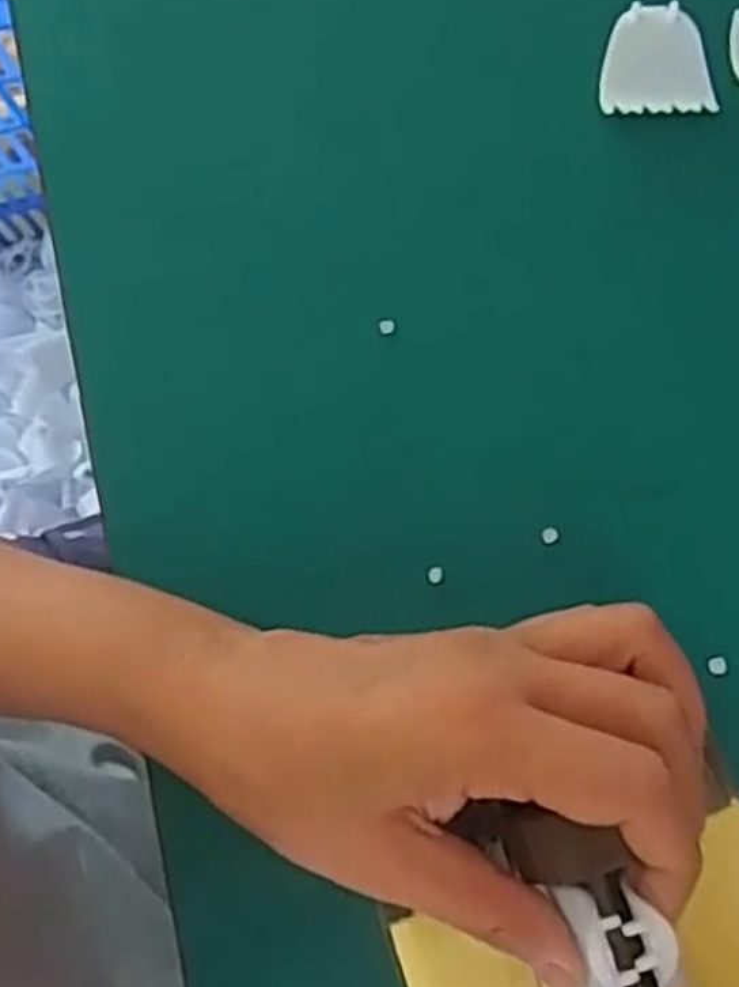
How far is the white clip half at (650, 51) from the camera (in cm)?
37.6
